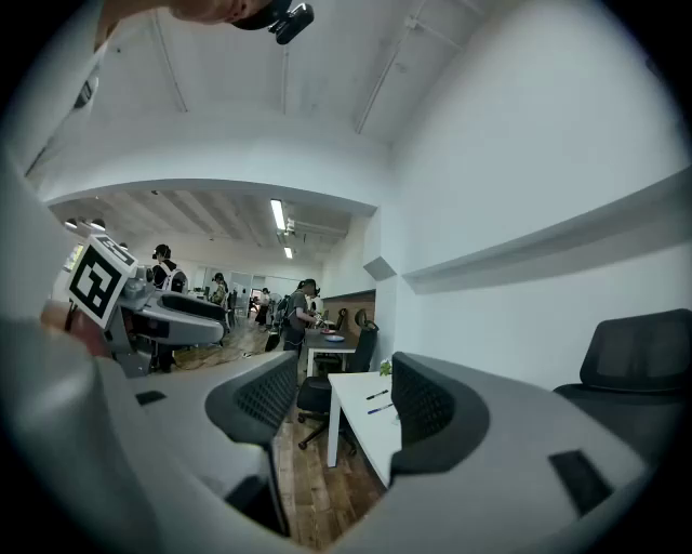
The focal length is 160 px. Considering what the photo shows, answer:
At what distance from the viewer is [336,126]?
155.7 centimetres

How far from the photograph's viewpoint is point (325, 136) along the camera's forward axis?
4.877ft

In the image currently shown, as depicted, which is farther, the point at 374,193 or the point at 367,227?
the point at 367,227

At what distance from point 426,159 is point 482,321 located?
119.4cm

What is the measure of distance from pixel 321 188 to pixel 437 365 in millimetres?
1540

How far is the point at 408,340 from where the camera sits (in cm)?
120.2

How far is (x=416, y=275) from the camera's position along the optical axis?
1.255m

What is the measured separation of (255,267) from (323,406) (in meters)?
4.700

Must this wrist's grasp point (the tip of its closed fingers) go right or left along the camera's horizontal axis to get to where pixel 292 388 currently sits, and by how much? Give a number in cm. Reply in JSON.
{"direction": "left", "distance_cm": 2.6}

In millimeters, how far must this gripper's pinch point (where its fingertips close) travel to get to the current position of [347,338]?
2375

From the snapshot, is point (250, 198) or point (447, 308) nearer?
point (447, 308)

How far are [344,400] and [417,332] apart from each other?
823 mm

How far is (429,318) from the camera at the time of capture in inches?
43.54

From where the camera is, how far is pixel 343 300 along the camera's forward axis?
3604 mm

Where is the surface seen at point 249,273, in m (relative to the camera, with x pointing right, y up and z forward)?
(-2.964, -0.036, 4.592)

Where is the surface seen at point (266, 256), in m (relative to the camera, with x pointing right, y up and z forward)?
(-2.476, 0.470, 4.799)

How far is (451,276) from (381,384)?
803 mm

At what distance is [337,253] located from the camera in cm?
414.6

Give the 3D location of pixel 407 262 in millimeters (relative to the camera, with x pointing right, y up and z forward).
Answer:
(473, 75, 1217)

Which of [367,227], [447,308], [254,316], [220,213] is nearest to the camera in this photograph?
[447,308]

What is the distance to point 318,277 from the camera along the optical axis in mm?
5187

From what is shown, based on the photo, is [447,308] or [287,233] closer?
[447,308]

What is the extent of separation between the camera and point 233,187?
1.268 meters

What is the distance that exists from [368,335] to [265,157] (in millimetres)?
1902

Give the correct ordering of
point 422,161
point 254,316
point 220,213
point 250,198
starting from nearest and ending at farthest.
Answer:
point 422,161 < point 250,198 < point 220,213 < point 254,316

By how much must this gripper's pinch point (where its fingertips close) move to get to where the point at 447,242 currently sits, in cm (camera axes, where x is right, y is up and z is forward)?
(58.8, 22.0, 73.8)

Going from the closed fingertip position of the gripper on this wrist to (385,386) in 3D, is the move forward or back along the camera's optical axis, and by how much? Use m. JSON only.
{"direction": "forward", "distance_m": 0.685}
